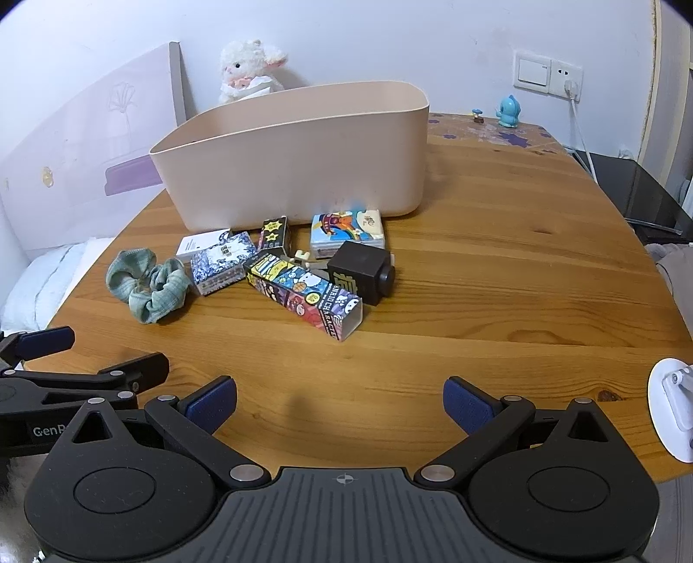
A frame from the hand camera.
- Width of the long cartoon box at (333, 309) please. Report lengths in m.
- Approximately 0.034 meters
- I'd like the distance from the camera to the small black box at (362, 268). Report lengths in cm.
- Approximately 23.8 centimeters
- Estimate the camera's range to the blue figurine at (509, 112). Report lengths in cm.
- Approximately 52.7 centimeters
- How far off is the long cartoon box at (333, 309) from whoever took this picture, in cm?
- Approximately 22.4 centimeters
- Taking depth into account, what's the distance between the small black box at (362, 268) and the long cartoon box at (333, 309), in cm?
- Approximately 3.9 centimeters
